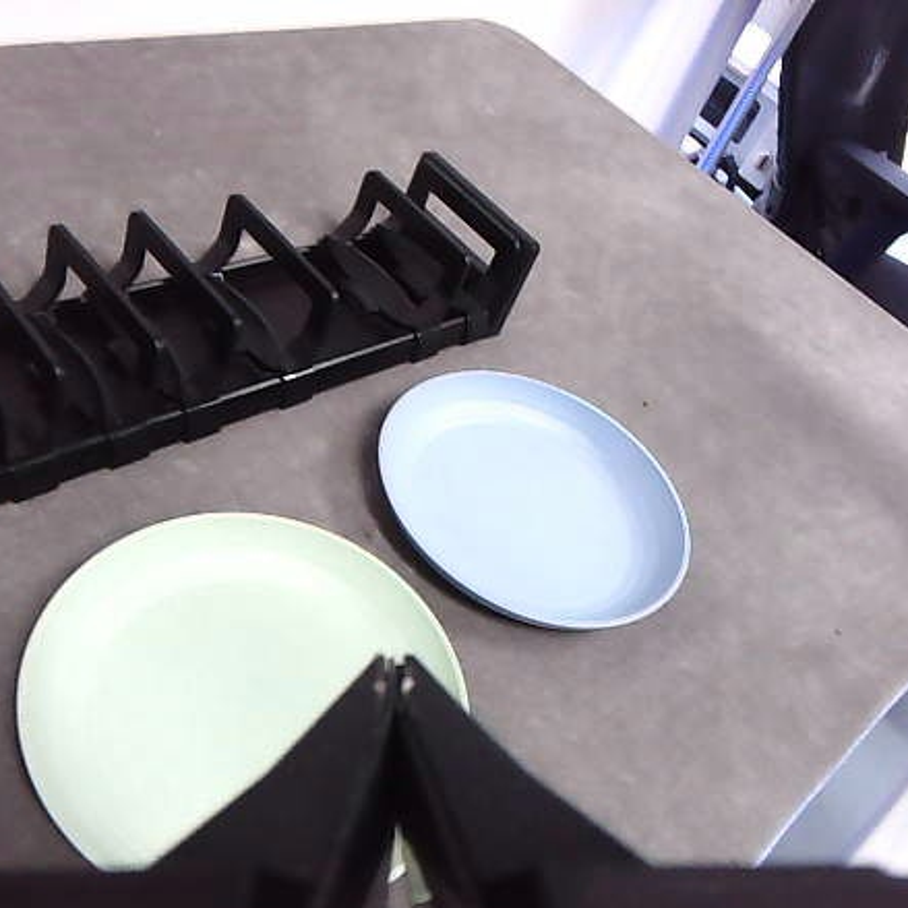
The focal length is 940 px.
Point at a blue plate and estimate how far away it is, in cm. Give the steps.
Pixel: (524, 491)
Edges: (383, 427), (683, 577)
Apparent size = √((683 - 383)² + (577 - 427)²) = 335 px
Actual size ≈ 19.8 cm
Distance from the camera = focal length × actual size / apparent size = 940 × 19.8 / 335 = 55.6 cm
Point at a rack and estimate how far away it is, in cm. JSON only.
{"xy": [36, 394], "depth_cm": 48.9}
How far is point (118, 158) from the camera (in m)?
0.691
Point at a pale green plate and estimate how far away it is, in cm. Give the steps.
Pixel: (193, 650)
Edges: (24, 758), (389, 571)
Apparent size = √((389 - 24)² + (758 - 571)²) = 410 px
Actual size ≈ 19.1 cm
Distance from the camera = focal length × actual size / apparent size = 940 × 19.1 / 410 = 43.8 cm
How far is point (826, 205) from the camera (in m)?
1.510
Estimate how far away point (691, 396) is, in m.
0.717
